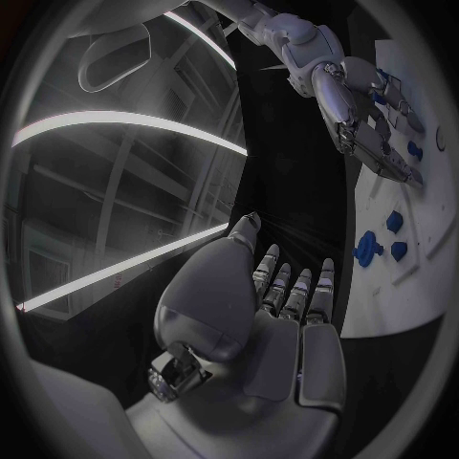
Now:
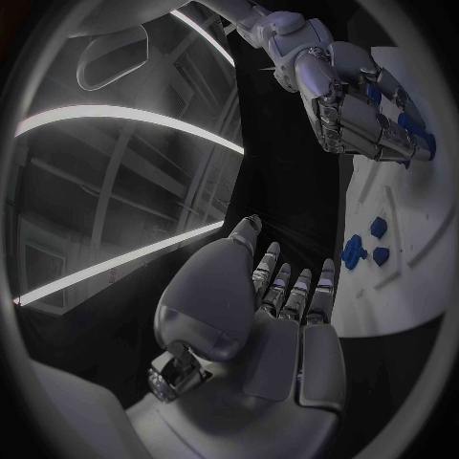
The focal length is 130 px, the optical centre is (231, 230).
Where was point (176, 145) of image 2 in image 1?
[178, 149]
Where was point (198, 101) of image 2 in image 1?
[199, 104]
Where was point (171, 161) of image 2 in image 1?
[174, 164]
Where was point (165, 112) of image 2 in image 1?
[167, 116]
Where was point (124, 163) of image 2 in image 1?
[127, 168]
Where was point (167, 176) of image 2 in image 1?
[171, 180]
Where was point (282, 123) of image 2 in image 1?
[285, 122]
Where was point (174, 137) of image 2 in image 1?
[176, 140]
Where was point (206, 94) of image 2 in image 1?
[207, 96]
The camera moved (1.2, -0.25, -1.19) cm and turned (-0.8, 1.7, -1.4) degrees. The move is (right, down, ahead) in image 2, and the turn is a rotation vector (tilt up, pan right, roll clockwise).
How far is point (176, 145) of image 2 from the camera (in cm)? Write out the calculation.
Match in image 1: (178, 149)
Lens distortion: too large to triangulate
Depth by eye ≈ 204.1 cm
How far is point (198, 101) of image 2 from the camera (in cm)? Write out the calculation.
Match in image 1: (199, 104)
Lens distortion: too large to triangulate
Depth by eye ≈ 203.5 cm
